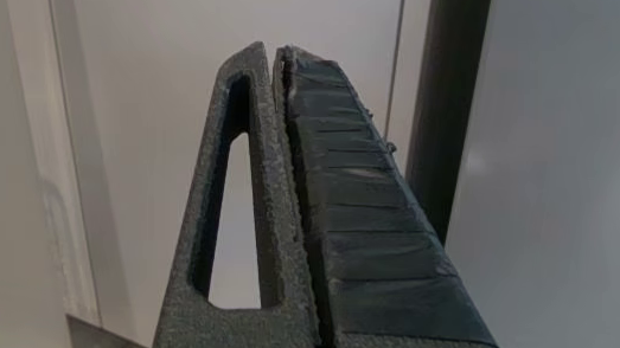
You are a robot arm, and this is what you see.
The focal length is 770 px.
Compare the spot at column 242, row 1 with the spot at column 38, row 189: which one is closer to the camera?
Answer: The spot at column 242, row 1.
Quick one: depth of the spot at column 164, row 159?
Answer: 670 mm.
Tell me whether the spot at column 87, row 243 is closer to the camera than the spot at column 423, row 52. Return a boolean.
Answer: False
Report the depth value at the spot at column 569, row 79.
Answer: 414 mm.
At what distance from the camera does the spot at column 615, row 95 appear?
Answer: 406 mm.
